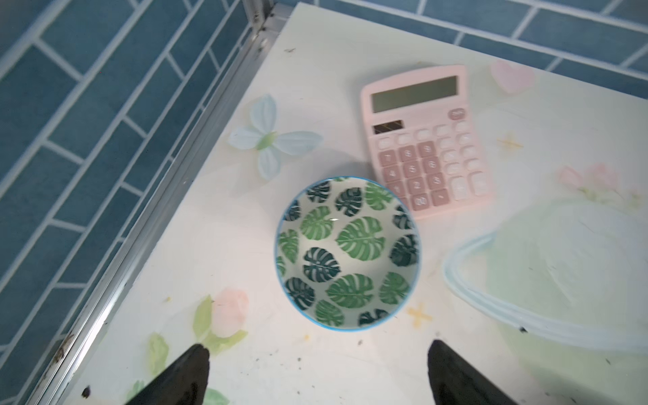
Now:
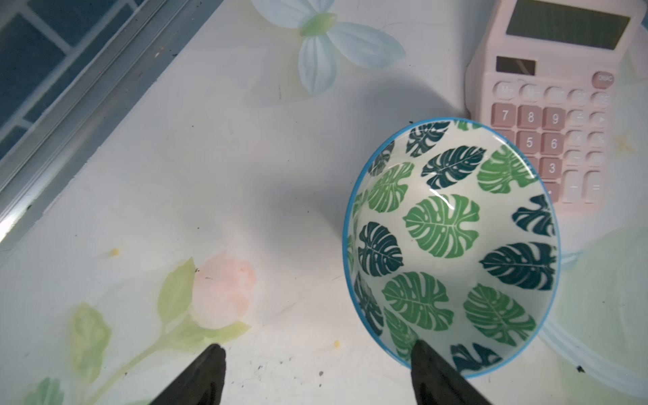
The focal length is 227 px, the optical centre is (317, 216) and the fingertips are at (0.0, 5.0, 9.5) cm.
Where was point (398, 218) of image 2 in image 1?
[332, 241]
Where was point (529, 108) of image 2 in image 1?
[405, 148]
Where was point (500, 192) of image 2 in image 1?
[382, 209]
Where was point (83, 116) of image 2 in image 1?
[150, 226]
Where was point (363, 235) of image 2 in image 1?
[307, 257]
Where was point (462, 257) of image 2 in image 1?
[380, 256]
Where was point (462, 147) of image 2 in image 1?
[347, 190]
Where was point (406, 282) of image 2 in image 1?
[344, 283]
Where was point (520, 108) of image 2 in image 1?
[399, 150]
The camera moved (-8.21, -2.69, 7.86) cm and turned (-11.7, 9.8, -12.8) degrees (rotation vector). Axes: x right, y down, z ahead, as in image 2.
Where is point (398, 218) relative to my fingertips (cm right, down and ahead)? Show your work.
In image 1: (332, 241)
Lens distortion: small
Without the rotation = (332, 241) rotated by (11.7, -9.8, 12.8) degrees = (293, 193)
Parallax in x = 293 - 398 = -105 px
Pixels from centre = 293 - 317 = -24 px
Depth = (focal length * move right - pixels from centre * move ahead) / parallax = (227 * (-8.21) - (-24) * 7.86) / (-105) = (-1863.67 - (-188.64)) / (-105) = -1675.03 / (-105) = 16.0 cm
Right of the camera = (x - centre x) * depth / focal length = (398 - 317) * 16.0 / 227 = 5.7 cm
Down from the camera = (y - centre y) * depth / focal length = (218 - 216) * 16.0 / 227 = 0.1 cm
From the fingertips = (right, down, depth) - fingertips = (5.7, 0.1, 16.0) - (0.0, 5.0, 9.5) = (5.7, -4.9, 6.5) cm
Would closing now pinch that exact spot? no
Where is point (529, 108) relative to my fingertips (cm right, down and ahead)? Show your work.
In image 1: (405, 148)
Lens distortion: small
Without the rotation = (405, 148) rotated by (11.7, -9.8, 12.8) degrees = (386, 118)
Parallax in x = 386 - 529 = -143 px
Pixels from centre = 386 - 317 = 69 px
Depth = (focal length * move right - pixels from centre * move ahead) / parallax = (227 * (-8.21) - 69 * 7.86) / (-143) = (-1863.67 - 542.34) / (-143) = -2406.01 / (-143) = 16.8 cm
Right of the camera ≈ 15.7 cm
Down from the camera ≈ -7.5 cm
From the fingertips = (right, down, depth) - fingertips = (15.7, -7.5, 16.8) - (0.0, 5.0, 9.5) = (15.7, -12.5, 7.3) cm
Would closing now pinch that exact spot? no
